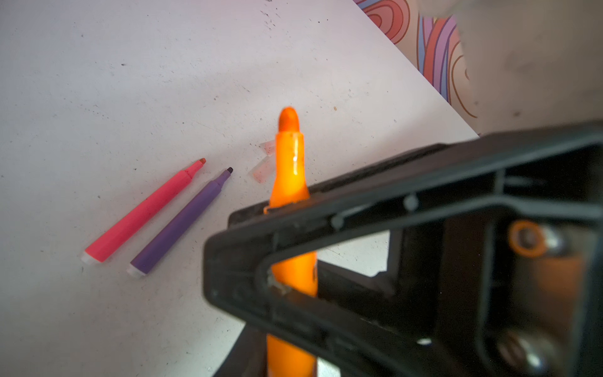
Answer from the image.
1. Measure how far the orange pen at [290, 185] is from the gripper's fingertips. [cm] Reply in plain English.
The gap between the jaw tips and the orange pen at [290, 185] is about 6.2 cm.
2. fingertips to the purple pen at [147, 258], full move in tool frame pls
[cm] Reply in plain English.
The hand-frame displacement from the fingertips to the purple pen at [147, 258] is 12.8 cm to the left, 4.2 cm down and 7.1 cm forward.
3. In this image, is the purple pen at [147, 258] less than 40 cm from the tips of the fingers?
Yep
